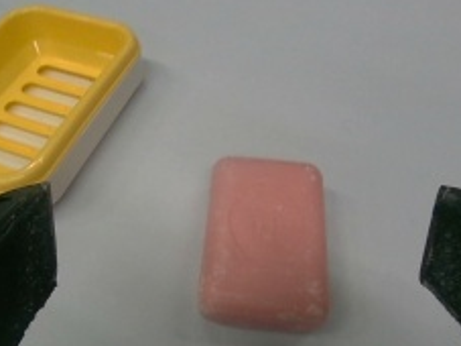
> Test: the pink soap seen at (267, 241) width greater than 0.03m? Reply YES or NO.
YES
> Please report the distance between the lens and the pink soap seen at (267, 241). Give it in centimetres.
18.5
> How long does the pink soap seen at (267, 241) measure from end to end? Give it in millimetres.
77
